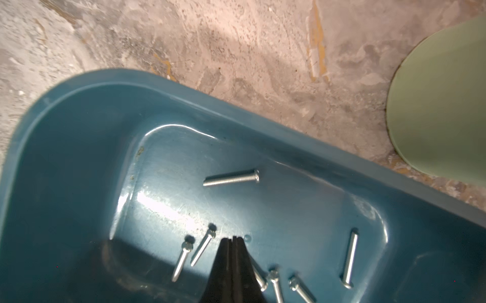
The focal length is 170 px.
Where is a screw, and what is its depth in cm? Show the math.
Pixel: (237, 178)
Edges: (205, 179), (259, 176)
Size in the image = sqrt((259 - 205)^2 + (179 - 176)^2) = 54 px
Real size: about 4.2 cm
Depth = focal length * real size / size in the image = 170 * 4.2 / 54 = 13.2 cm
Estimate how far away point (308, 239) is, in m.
0.141
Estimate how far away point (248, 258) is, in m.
0.076
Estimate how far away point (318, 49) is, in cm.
12.7
